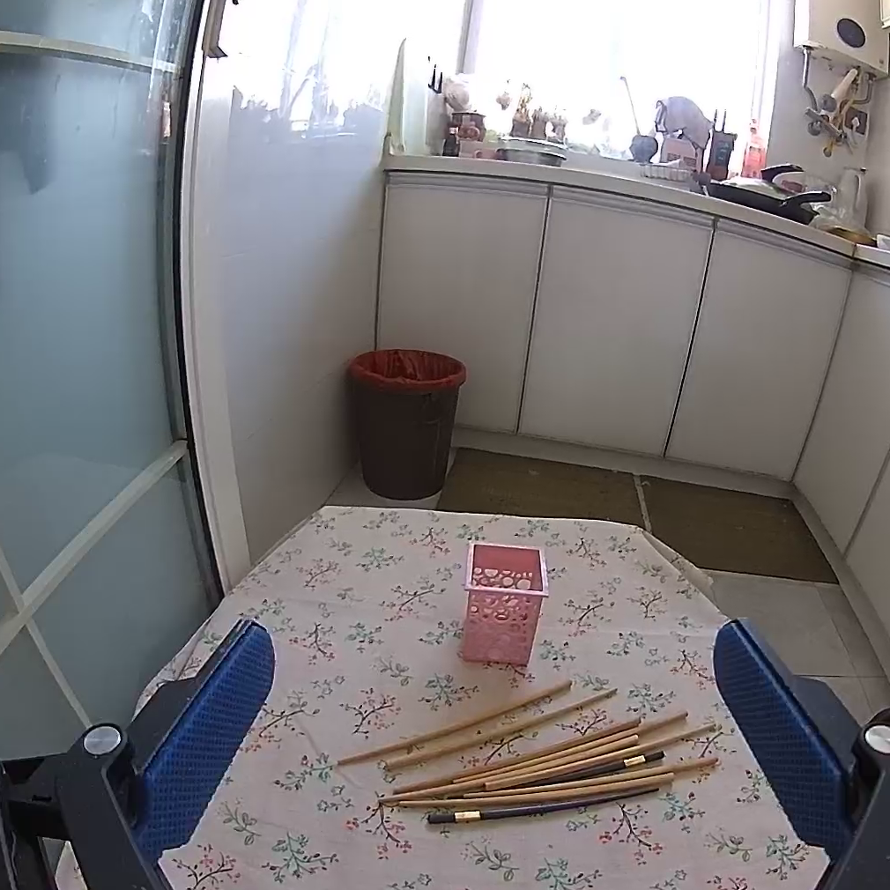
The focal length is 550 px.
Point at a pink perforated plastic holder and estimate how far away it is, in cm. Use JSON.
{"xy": [494, 629], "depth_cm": 50.3}
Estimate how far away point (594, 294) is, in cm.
122.9
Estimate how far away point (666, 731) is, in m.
0.460
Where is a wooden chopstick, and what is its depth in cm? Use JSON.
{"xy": [558, 689], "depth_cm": 49.9}
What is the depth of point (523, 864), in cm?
33.7
